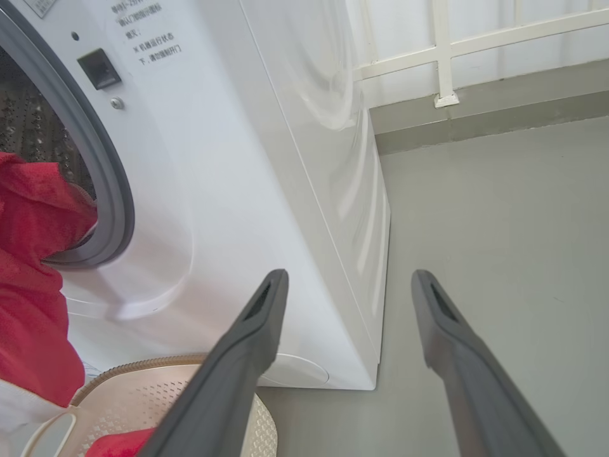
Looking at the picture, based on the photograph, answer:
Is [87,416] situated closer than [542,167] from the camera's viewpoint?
Yes

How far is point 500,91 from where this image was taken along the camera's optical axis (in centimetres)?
86.5

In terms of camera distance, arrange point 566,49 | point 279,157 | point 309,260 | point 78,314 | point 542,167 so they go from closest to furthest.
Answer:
1. point 279,157
2. point 309,260
3. point 78,314
4. point 542,167
5. point 566,49

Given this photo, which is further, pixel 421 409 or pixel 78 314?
pixel 78 314

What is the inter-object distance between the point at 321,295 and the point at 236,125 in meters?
0.165

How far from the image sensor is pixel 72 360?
1.083 ft

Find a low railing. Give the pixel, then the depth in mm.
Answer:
(442, 56), 828 mm

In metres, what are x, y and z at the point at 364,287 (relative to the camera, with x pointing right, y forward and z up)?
(0.079, 0.406, -0.079)

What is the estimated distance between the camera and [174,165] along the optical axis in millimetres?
237

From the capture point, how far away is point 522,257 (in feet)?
1.614

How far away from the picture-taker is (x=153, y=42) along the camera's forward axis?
0.579ft

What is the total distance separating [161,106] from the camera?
20.2 cm

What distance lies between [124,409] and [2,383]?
0.230 metres

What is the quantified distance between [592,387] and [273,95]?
466mm

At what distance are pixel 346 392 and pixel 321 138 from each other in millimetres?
348

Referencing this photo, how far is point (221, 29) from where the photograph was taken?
17.6cm

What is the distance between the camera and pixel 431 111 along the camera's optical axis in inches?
35.26

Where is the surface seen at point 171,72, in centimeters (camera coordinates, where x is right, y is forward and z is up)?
(-7.5, 18.5, 8.9)
